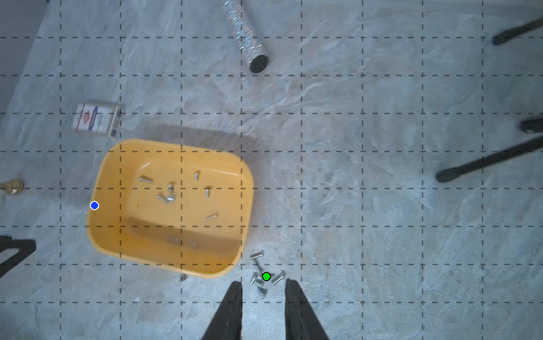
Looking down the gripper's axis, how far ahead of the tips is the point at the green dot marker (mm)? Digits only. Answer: 150
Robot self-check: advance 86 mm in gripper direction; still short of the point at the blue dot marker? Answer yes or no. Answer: yes
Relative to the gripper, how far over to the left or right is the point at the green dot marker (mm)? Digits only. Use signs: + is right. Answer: +3
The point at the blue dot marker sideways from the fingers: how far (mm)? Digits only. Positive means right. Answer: -279
